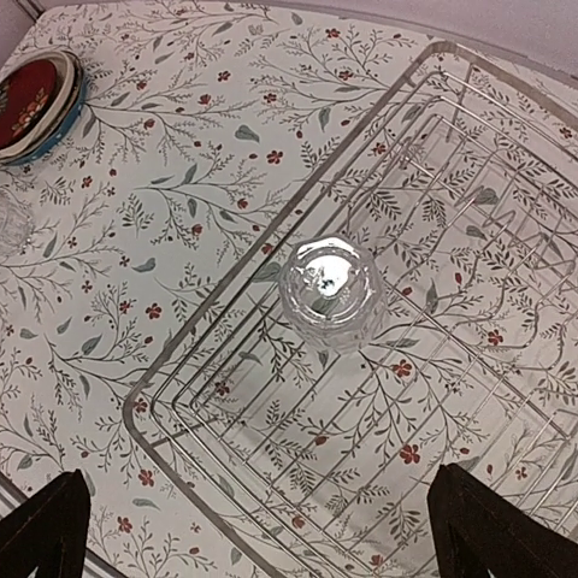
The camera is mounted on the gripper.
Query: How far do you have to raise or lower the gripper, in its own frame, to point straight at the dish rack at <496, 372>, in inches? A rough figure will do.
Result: 4 in down
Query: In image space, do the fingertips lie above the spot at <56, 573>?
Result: yes
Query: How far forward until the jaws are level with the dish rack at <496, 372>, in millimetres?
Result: 187 mm
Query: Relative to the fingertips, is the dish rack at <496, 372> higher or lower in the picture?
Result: higher
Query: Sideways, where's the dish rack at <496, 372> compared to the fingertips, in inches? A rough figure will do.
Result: 8 in right
